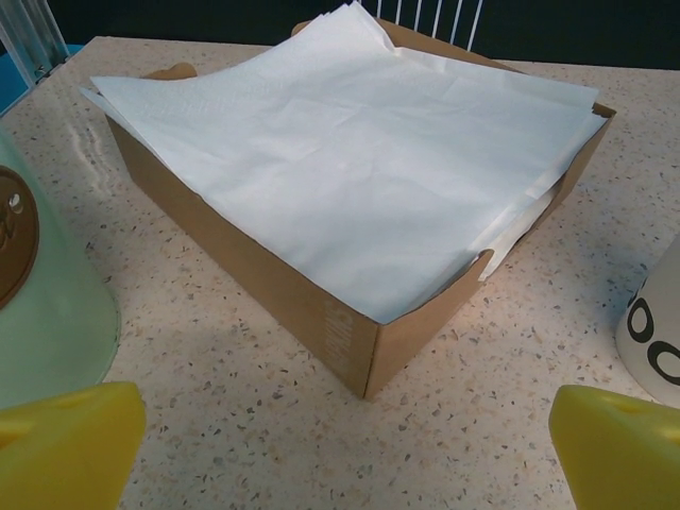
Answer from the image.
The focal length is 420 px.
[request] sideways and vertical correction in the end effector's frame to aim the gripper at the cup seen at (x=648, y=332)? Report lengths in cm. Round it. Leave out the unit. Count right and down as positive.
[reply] (13, 3)
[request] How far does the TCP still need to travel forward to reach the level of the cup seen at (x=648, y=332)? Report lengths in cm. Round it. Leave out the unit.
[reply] 7
